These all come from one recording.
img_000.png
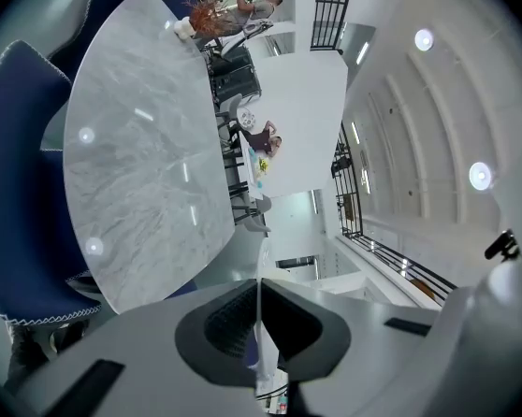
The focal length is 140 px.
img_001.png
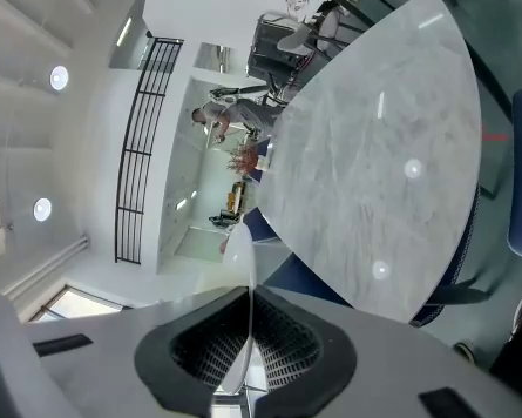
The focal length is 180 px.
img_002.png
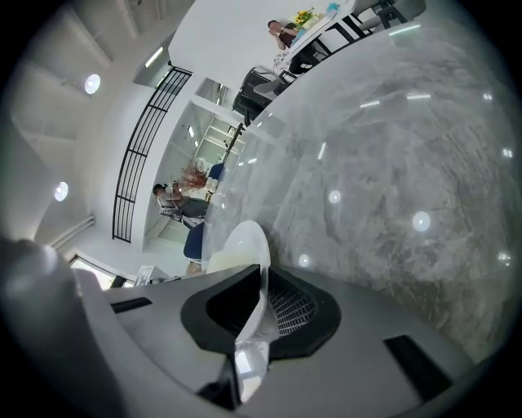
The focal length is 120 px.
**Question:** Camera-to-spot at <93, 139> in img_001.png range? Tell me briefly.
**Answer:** Depth: 325 cm.

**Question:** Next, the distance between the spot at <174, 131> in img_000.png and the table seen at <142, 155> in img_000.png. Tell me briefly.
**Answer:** Approximately 16 cm.

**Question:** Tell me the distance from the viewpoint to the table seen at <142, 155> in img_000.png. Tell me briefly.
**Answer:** Depth: 24 cm.

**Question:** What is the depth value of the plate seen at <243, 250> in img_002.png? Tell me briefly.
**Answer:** 16 cm from the camera.

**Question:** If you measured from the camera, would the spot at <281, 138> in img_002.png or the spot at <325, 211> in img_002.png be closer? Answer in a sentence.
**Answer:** That's the spot at <325, 211> in img_002.png.

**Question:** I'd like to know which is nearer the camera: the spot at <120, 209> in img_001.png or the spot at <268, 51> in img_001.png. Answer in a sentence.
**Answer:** That would be the spot at <268, 51> in img_001.png.

